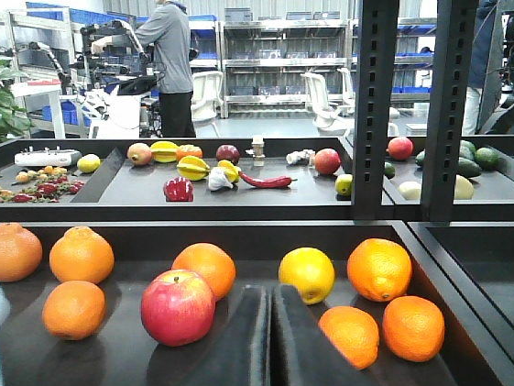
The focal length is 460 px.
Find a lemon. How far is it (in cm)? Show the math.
Location: (306, 268)
Endpoints: (286, 254), (330, 291)
Apparent span = sqrt((330 - 286)**2 + (291 - 254)**2) = 57 px
Real span ~ 8.3 cm
Depth = focal length * real span / apparent span = 460 * 8.3 / 57 = 67.0 cm
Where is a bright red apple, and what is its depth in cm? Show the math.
Location: (178, 306)
Endpoints: (178, 270), (178, 345)
Apparent span = 345 - 270 = 75 px
Real span ~ 9.5 cm
Depth = focal length * real span / apparent span = 460 * 9.5 / 75 = 58.3 cm
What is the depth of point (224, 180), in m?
1.211
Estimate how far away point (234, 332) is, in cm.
9.2
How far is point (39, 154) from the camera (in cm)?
140.6
